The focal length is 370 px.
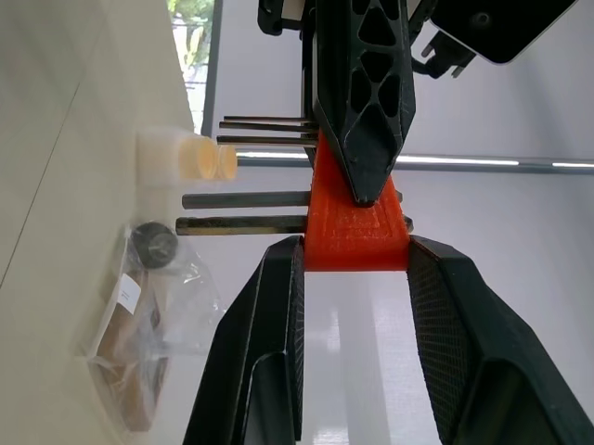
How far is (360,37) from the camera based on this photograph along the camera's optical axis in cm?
9.5

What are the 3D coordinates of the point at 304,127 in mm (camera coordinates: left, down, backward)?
(-4, -29, -114)

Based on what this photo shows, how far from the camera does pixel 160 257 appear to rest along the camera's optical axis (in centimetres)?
44.2

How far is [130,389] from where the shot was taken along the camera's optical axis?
416mm

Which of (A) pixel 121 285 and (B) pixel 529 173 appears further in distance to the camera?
(B) pixel 529 173

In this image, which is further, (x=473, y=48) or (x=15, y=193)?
(x=15, y=193)

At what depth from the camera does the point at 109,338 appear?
35.2cm

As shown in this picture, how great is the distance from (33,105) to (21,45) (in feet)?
0.141

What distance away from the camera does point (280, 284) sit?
7.4 cm

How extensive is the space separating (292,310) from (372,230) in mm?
37

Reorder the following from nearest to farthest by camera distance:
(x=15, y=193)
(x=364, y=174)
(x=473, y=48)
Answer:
(x=364, y=174), (x=473, y=48), (x=15, y=193)

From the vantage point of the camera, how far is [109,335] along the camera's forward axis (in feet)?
1.160

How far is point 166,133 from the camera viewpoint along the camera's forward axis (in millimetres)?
477

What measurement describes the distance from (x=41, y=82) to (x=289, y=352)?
34.3cm

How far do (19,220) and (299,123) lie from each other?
0.821 feet

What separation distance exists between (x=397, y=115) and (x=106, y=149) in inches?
15.99

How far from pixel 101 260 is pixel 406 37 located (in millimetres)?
384

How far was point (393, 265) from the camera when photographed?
0.095 m

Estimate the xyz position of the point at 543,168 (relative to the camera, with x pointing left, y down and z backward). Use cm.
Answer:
(-60.0, -12.9, -86.3)

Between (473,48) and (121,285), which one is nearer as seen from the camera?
(473,48)

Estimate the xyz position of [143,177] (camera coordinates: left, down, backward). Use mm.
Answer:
(202, -61, -499)

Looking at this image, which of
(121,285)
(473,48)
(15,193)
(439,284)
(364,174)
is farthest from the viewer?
(121,285)

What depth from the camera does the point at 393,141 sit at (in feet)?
0.314
